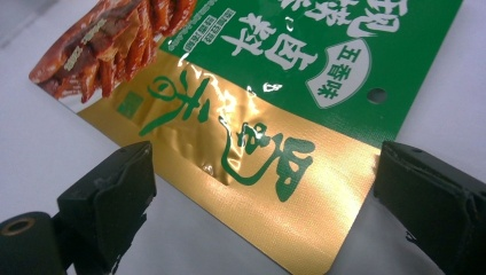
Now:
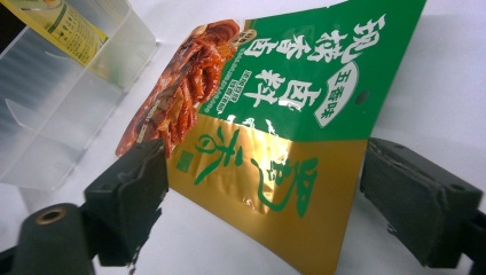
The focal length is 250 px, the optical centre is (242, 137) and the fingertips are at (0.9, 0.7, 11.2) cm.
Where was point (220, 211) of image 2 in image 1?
[169, 173]
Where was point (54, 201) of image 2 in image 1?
out of view
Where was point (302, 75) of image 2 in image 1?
[296, 30]
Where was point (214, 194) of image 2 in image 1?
[165, 151]
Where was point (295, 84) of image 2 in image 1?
[286, 39]
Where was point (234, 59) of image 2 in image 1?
out of view
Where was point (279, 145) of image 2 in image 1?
[256, 106]
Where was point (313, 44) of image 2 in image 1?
[315, 0]
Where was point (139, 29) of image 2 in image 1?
out of view
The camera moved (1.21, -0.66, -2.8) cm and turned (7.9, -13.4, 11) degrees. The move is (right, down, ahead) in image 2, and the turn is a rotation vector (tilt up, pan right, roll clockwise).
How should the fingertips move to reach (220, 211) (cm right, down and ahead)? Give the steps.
Match in image 1: (169, 173)
Lens distortion: small
With the camera's turn undone = (169, 173) rotated by (-7.9, 13.4, -11) degrees = (239, 215)
Disparity in x = 239 - 220 = 19 px
Pixels from centre = 239 - 242 = -3 px
Depth = (focal length * move right - pixels from centre * move ahead) / disparity = (250 * 1.21 - (-3) * (-2.8)) / 19 = (302.5 - 8.4) / 19 = 294.1 / 19 = 15.5 cm
Right of the camera = (x - centre x) * depth / focal length = (220 - 242) * 15.5 / 250 = -1.4 cm
Down from the camera = (y - centre y) * depth / focal length = (211 - 137) * 15.5 / 250 = 4.6 cm
From the fingertips = (right, down, depth) - fingertips = (-1.4, 4.6, 15.5) - (0.9, 0.7, 11.2) = (-2.3, 3.9, 4.3) cm
Between the fingers? no
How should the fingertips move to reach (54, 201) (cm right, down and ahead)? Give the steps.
Match in image 1: out of view, so can't triangulate
Depth by eye ~ 25.9 cm
Right of the camera ~ -19.7 cm
Down from the camera ~ 6.7 cm
From the fingertips = (right, down, depth) - fingertips = (-19.7, 6.7, 25.9) - (0.9, 0.7, 11.2) = (-20.6, 6.0, 14.7) cm
Between the fingers? no
